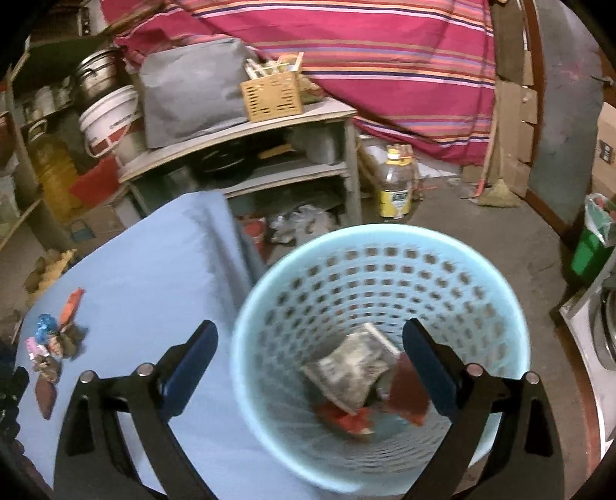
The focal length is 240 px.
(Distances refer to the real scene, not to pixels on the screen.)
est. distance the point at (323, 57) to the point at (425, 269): 90.8 cm
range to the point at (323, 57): 70.0 cm
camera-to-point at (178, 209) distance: 40.9 cm
